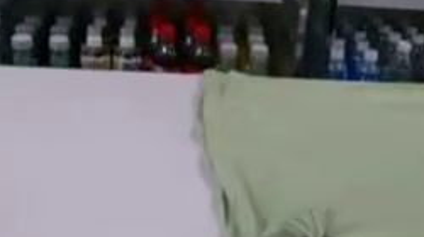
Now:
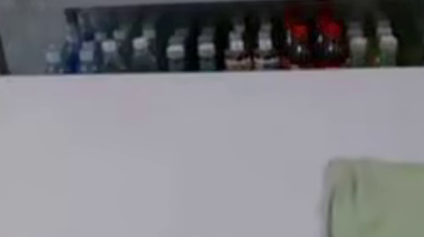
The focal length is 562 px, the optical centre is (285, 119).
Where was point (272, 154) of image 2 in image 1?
[91, 178]
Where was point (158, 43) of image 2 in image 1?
[2, 30]
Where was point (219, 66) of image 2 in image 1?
[73, 62]
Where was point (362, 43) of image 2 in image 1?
[232, 49]
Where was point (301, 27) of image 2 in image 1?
[168, 27]
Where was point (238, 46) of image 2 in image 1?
[96, 41]
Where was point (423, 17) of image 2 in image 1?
[295, 28]
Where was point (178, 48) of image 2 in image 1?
[26, 38]
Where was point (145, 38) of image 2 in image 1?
out of view
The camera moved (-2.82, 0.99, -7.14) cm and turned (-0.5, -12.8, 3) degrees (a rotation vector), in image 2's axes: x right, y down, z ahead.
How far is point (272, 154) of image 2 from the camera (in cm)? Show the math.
In image 1: (91, 178)
Lens distortion: small
Without the rotation = (91, 178) rotated by (0.5, 12.8, -3) degrees = (227, 177)
Shift in x = 227 - 272 = -45 px
Pixels from centre = 227 - 285 = -58 px
Depth = (focal length * move right - pixels from centre * move ahead) / shift = (562 * (-2.82) - (-58) * (-7.14)) / (-45) = (-1584.84 - 414.12) / (-45) = -1998.96 / (-45) = 44.4 cm
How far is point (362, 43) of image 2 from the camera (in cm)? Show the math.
In image 1: (232, 49)
Lens distortion: small
Without the rotation = (232, 49) rotated by (0.5, 12.8, -3) degrees = (354, 43)
Shift in x = 354 - 362 = -8 px, too small to triangulate
Depth by eye ~ 130.4 cm
